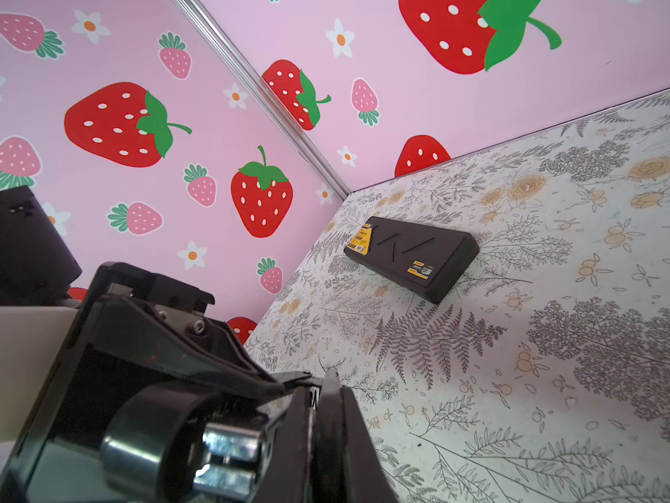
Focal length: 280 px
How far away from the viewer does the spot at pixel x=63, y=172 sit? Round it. 21 inches
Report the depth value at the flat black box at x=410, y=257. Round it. 15 inches
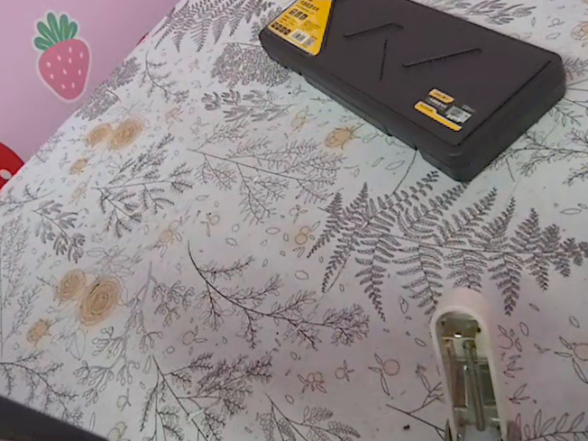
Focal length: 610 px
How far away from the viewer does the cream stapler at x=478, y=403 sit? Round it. 10 inches
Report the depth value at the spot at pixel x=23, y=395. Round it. 16 inches
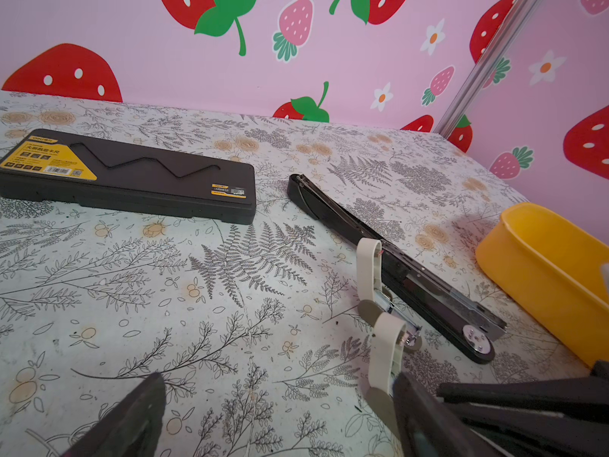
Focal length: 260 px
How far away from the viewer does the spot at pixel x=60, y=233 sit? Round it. 8 inches
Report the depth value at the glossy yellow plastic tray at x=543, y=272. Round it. 12 inches
